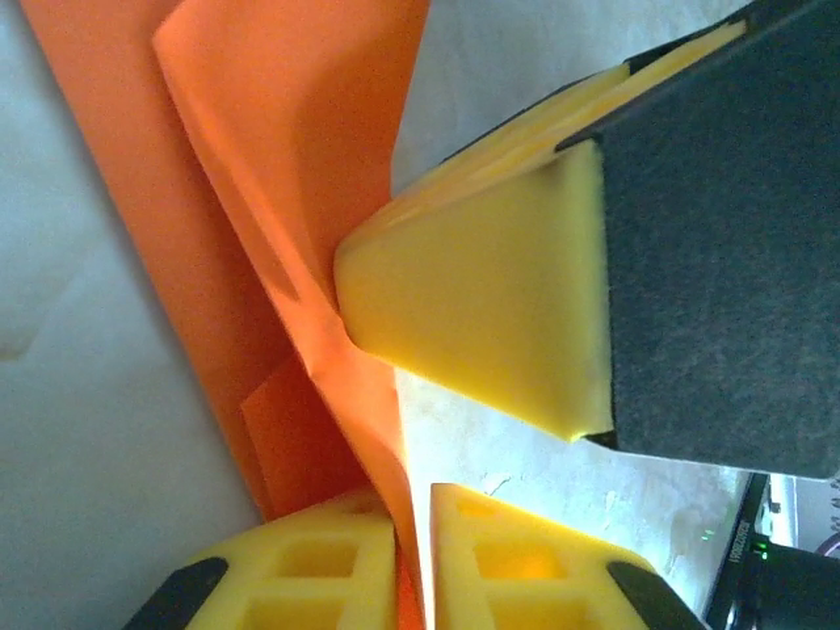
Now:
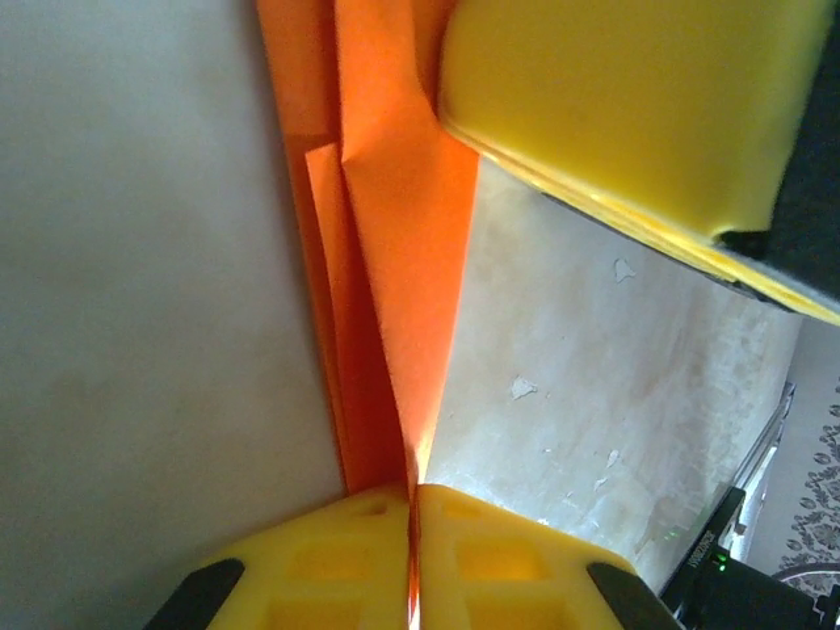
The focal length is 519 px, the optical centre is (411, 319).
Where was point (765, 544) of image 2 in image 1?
[812, 508]
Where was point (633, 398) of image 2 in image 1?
hidden
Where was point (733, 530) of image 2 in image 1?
[768, 511]
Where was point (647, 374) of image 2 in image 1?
hidden
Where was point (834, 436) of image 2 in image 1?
out of view
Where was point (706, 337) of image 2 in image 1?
hidden
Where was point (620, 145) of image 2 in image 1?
[471, 357]
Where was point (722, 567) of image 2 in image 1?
[764, 555]
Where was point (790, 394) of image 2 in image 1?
hidden
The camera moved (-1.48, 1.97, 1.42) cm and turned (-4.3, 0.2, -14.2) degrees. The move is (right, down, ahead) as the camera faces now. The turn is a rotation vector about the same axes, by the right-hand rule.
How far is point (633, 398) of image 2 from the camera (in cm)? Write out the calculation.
In image 1: hidden, so can't triangulate
Depth by eye ≈ 18.3 cm
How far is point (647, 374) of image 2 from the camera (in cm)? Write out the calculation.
In image 1: hidden, so can't triangulate
Depth by eye ≈ 18.7 cm
